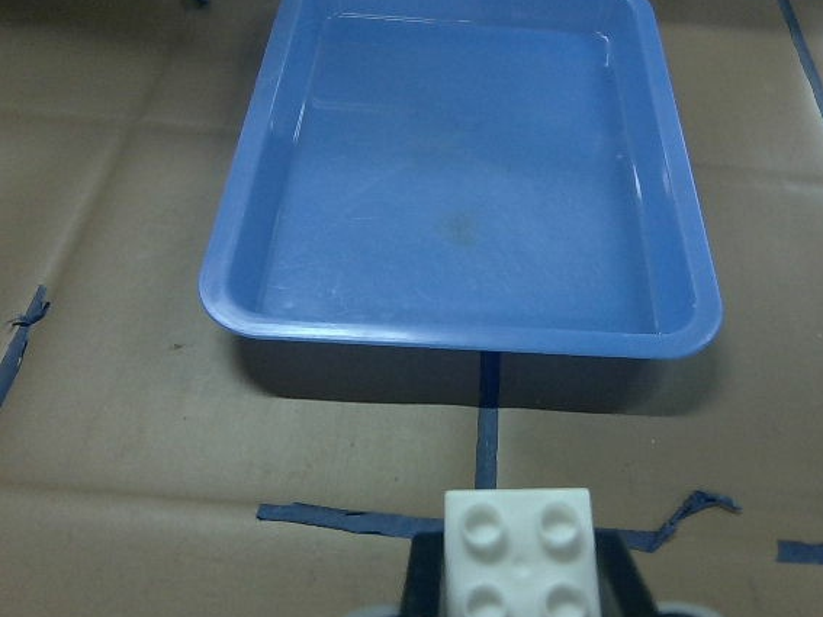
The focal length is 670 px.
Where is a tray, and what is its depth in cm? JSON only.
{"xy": [459, 176], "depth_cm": 42.6}
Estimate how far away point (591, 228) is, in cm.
40.8
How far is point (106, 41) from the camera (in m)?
0.482
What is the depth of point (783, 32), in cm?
54.4
